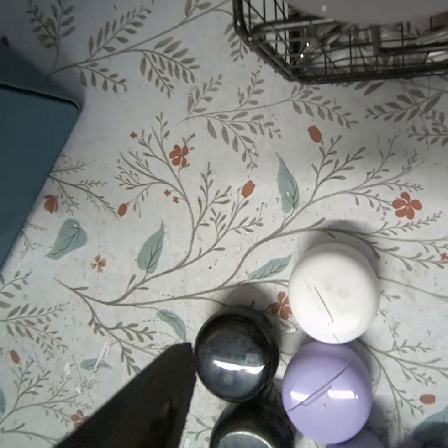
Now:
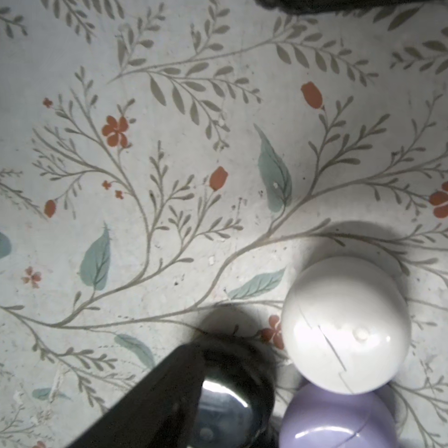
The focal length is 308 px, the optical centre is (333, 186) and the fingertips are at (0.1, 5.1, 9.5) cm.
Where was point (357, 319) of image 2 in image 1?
[342, 283]
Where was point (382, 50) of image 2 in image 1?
[360, 107]
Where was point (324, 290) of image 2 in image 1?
[319, 264]
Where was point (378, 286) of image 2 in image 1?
[357, 262]
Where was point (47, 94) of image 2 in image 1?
[134, 129]
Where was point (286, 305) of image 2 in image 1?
[291, 279]
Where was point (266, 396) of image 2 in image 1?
[273, 353]
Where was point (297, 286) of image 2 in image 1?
[299, 264]
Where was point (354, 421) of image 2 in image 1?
[339, 365]
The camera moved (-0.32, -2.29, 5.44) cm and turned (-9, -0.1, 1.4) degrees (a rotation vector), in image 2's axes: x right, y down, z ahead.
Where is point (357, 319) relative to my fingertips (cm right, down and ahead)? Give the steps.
Match in image 1: (342, 283)
Lens distortion: small
Corrected for the turn = (342, 283) rotated by (9, 0.1, -1.4) degrees = (344, 232)
Parallax in y = 232 − 319 = -87 px
Pixels from centre = 232 − 186 = 46 px
Depth = (focal length × move down − pixels from centre × move ahead) ÷ parallax = (308 × (-2.29) − 46 × 5.44) ÷ (-87) = (-705.32 − 250.24) ÷ (-87) = -955.56 ÷ (-87) = 11.0 cm
Right of the camera ≈ 0.9 cm
Down from the camera ≈ 4.5 cm
From the fingertips = (right, down, depth) − fingertips = (0.9, 4.5, 11.0) − (0.1, 5.1, 9.5) = (0.8, -0.6, 1.5) cm
Would closing now pinch that exact spot? no
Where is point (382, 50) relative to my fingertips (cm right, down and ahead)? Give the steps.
Match in image 1: (360, 107)
Lens distortion: small
Corrected for the turn = (360, 107) rotated by (9, 0.1, -1.4) degrees = (359, 52)
Parallax in x = 359 − 382 = -23 px
Pixels from centre = 359 − 333 = 26 px
Depth = (focal length × move right − pixels from centre × move ahead) ÷ parallax = (308 × (-0.32) − 26 × 5.44) ÷ (-23) = (-98.56 − 141.44) ÷ (-23) = -240 ÷ (-23) = 10.4 cm
Right of the camera ≈ 1.7 cm
Down from the camera ≈ -4.3 cm
From the fingertips = (right, down, depth) − fingertips = (1.7, -4.3, 10.4) − (0.1, 5.1, 9.5) = (1.6, -9.4, 0.9) cm
Would closing now pinch that exact spot? no
